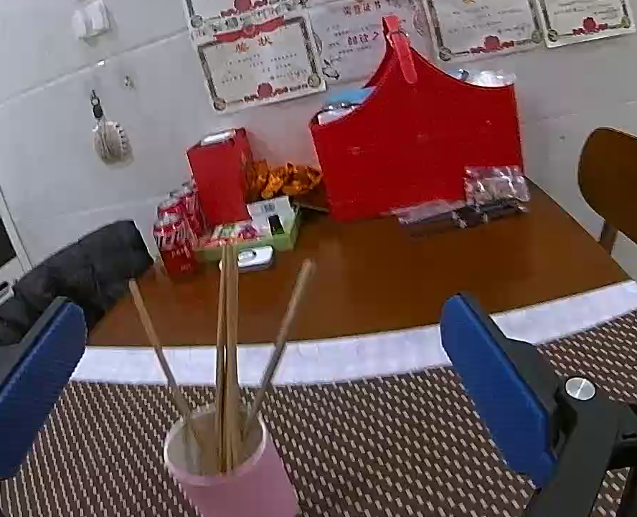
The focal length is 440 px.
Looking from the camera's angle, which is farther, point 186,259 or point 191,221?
point 191,221

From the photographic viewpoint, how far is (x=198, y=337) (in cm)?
62.9

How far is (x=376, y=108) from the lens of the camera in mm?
771

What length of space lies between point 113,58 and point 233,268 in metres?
0.917

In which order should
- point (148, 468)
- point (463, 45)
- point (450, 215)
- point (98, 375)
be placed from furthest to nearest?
point (463, 45), point (450, 215), point (98, 375), point (148, 468)

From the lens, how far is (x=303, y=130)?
1009 millimetres

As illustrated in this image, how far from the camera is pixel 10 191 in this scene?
1.181 metres

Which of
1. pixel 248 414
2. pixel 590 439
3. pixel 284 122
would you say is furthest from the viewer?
pixel 284 122

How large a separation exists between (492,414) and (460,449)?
0.324m

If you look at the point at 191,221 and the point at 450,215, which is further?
the point at 191,221

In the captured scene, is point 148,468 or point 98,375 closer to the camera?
point 148,468

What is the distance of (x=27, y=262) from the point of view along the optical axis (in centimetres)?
129.5

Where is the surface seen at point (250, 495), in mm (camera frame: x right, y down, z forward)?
(-43, 178, 292)

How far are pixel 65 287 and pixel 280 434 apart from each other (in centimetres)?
54.5

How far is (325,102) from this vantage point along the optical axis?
97.4cm

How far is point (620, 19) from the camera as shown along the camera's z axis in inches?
31.27

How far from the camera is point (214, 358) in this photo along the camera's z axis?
57.3 cm

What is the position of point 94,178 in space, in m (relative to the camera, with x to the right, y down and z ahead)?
(-0.632, -0.209, 1.123)

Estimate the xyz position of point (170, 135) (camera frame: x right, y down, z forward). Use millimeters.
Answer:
(-374, -305, 1044)

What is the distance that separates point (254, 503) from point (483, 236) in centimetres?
55.6

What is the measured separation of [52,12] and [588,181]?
1.401 metres

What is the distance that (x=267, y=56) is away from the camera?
3.058 ft

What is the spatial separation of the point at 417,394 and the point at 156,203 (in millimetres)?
925
